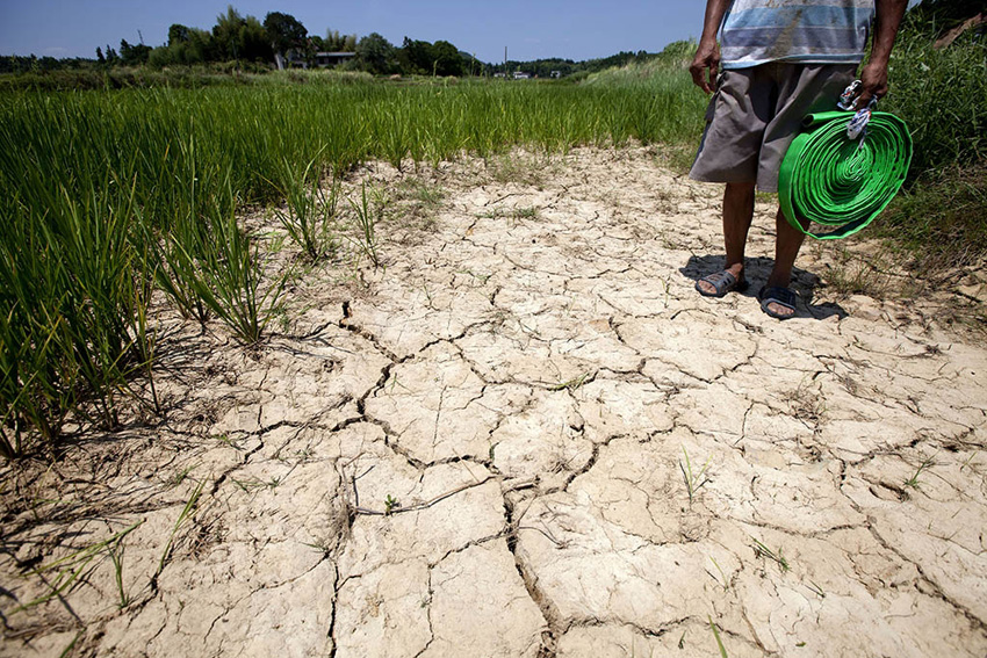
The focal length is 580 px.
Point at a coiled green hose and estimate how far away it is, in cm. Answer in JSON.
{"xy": [842, 172], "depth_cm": 188.7}
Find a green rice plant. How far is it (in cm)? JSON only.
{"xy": [224, 272], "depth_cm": 180.0}
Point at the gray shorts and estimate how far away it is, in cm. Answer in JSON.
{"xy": [763, 118], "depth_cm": 200.1}
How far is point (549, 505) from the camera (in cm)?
142.9
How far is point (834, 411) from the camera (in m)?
1.72
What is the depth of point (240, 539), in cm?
132.3
